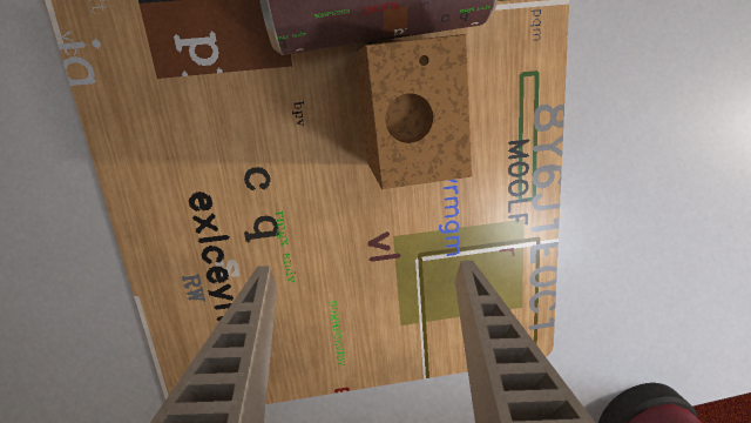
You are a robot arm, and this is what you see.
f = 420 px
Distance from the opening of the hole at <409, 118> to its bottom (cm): 1.3
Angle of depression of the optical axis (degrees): 71
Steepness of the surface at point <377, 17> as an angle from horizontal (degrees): 37
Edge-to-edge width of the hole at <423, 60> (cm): 0.5
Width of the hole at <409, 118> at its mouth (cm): 2.6
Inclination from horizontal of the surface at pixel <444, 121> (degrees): 0
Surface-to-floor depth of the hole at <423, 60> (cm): 0.4
